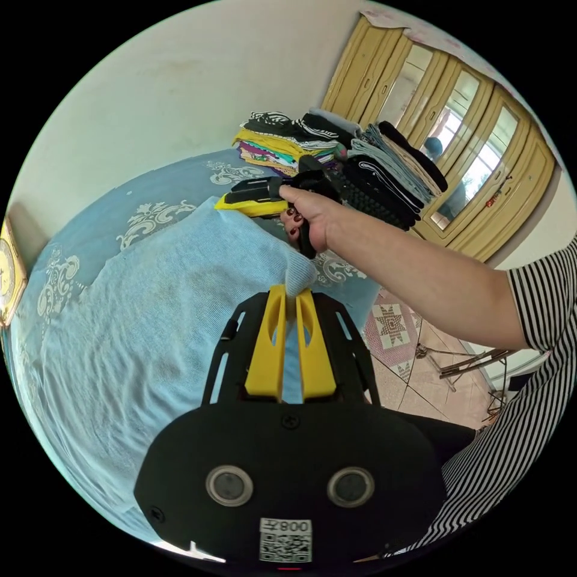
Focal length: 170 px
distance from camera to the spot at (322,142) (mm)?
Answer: 528
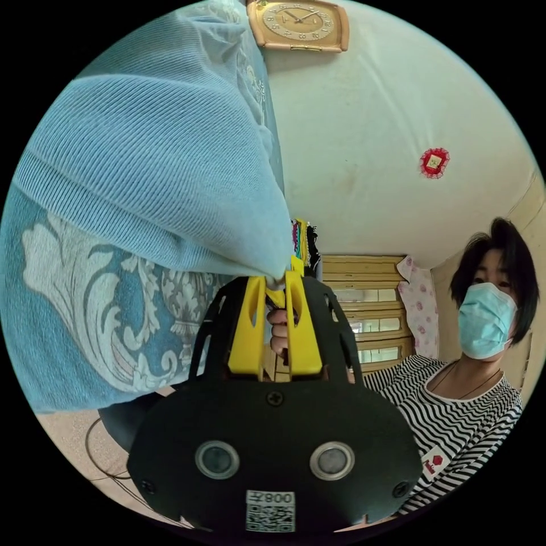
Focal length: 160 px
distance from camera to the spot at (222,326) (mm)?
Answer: 79
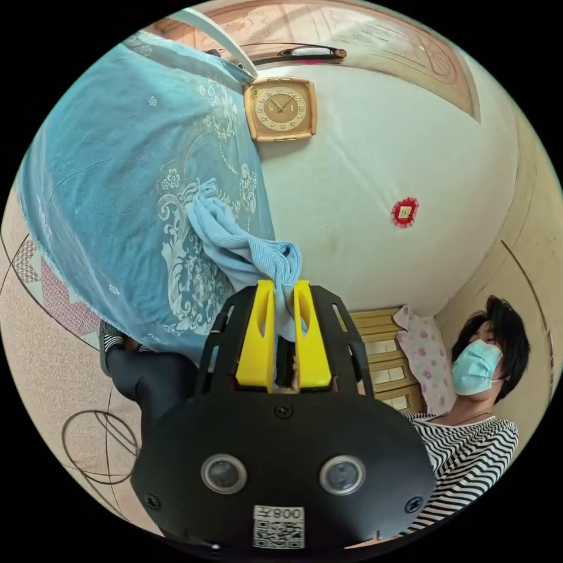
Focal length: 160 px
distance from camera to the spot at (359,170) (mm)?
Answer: 895
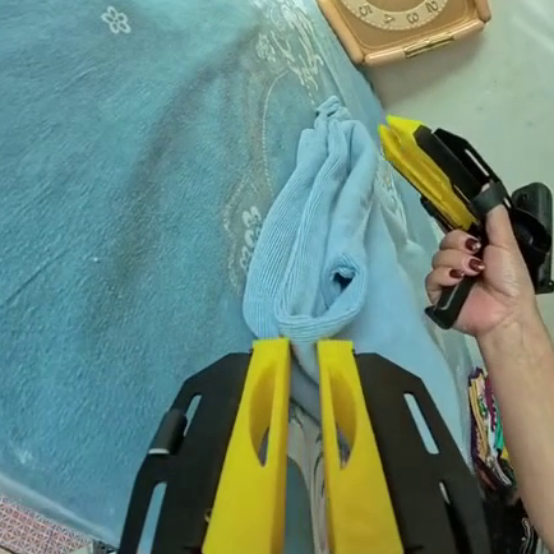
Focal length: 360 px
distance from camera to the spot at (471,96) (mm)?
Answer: 865
